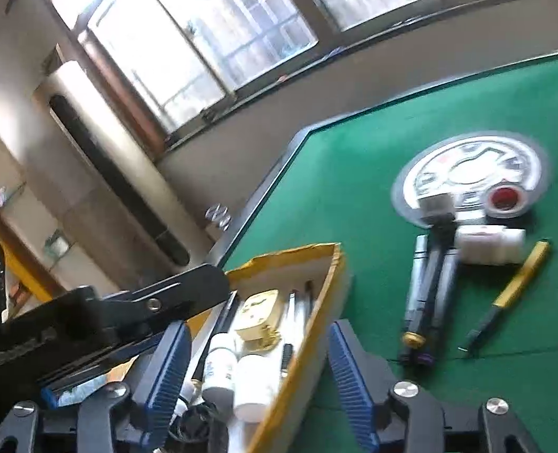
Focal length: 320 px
In this image, the depth of the gold case at [259, 314] is roughly thirty-four centimetres.
Measured from the camera, the farther of the red tape roll at [506, 199] and the white bottle at [490, 243] is the red tape roll.
The direct distance between the white bottle at [490, 243] and the red tape roll at [506, 199] works out to nine centimetres.
By my estimate, the yellow pen at [512, 290] is twenty-one centimetres from the camera.
The camera is separated from the round disc at [472, 172] by thirty-seven centimetres.
